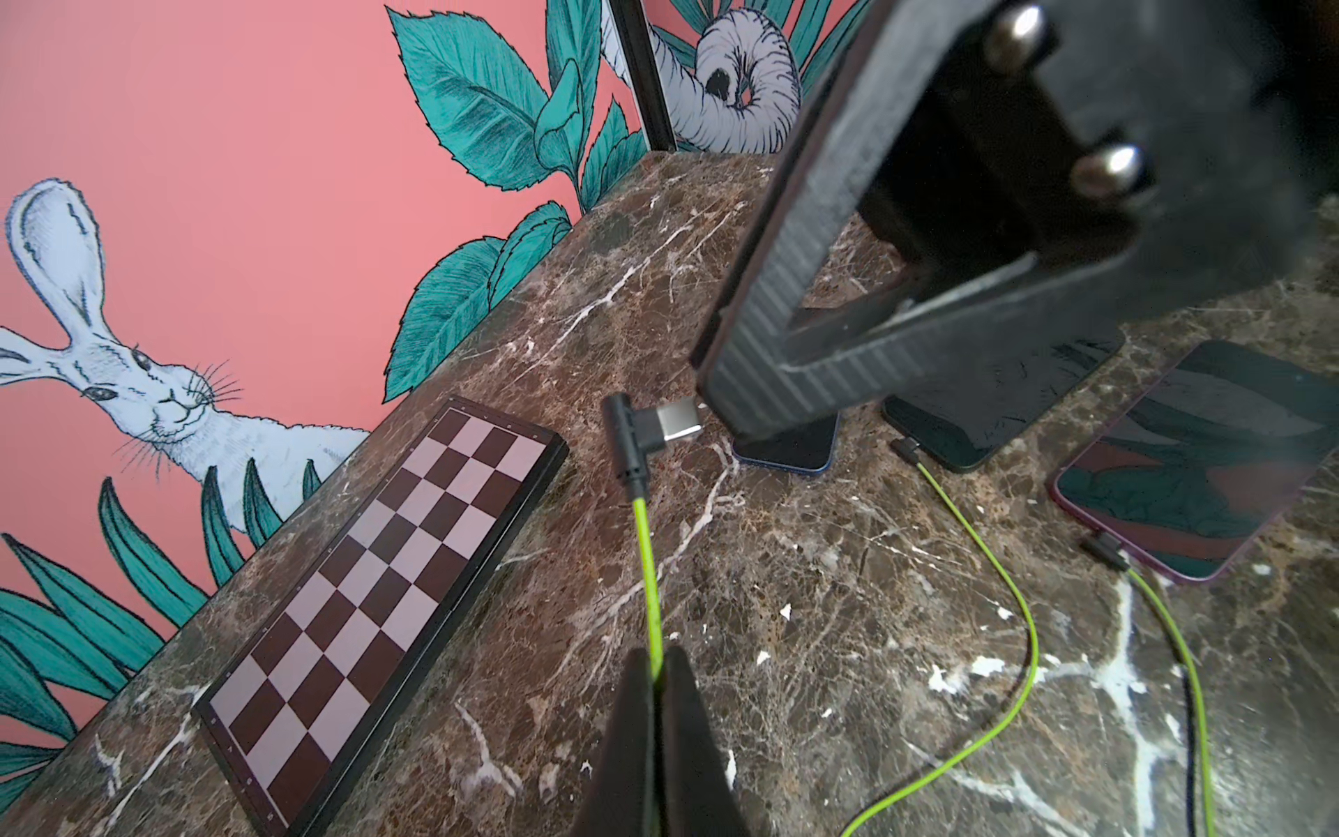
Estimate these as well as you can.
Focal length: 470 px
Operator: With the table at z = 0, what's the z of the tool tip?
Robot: 8 inches.
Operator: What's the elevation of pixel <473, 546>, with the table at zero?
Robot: 1 inch.
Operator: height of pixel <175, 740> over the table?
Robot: 0 inches.
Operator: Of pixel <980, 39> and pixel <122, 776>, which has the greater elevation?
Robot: Pixel <980, 39>.
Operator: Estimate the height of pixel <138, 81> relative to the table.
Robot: 12 inches.
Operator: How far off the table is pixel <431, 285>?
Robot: 2 inches.
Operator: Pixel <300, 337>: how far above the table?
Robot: 4 inches.
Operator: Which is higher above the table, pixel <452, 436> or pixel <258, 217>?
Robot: Pixel <258, 217>.
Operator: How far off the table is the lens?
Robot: 12 inches.
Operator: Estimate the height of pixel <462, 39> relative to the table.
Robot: 8 inches.
